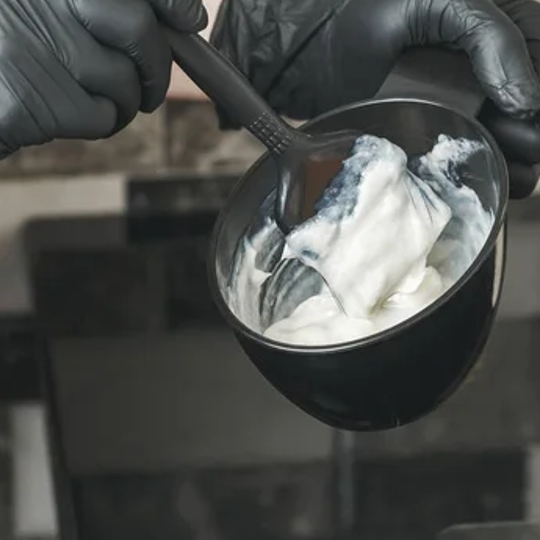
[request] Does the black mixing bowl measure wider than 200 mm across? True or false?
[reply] False
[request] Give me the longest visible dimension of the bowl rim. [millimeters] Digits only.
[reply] 119
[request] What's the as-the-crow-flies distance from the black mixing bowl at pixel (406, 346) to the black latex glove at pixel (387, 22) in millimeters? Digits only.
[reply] 193
